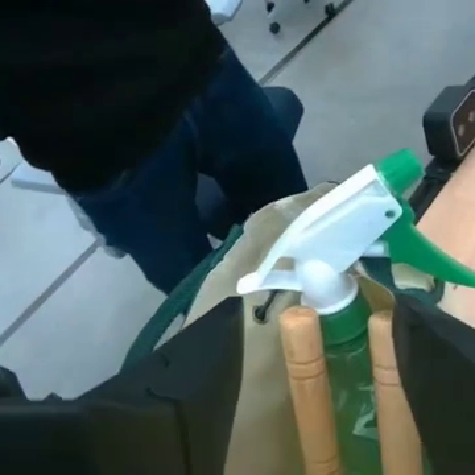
<question>Which half of the picture would contain the green-and-white spray bottle at [355, 224], right or left, after a flip that keeps the top and bottom edges where they are?</question>
<answer>Left</answer>
<question>With y measured downward from the top of the image, whose center has the higher y number, the wooden handle at [300, 317] or the green-and-white spray bottle at [355, 224]?</question>
<answer>The wooden handle</answer>
